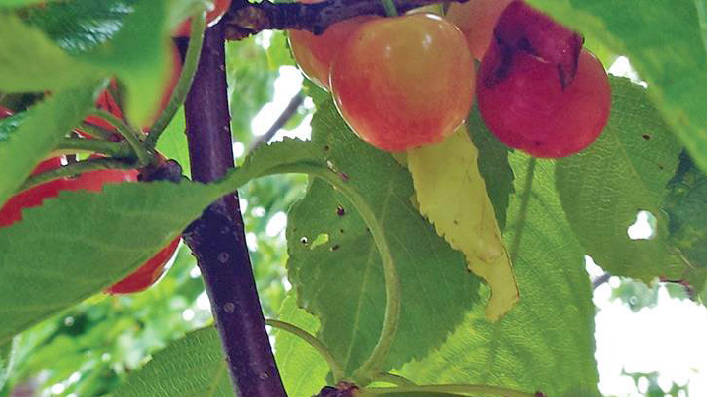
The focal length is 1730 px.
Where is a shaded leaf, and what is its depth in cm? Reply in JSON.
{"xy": [357, 255], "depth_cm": 26.5}
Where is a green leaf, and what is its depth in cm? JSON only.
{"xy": [511, 355], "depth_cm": 28.9}
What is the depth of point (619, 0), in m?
0.160
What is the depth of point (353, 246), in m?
0.266
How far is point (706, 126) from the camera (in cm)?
15.5
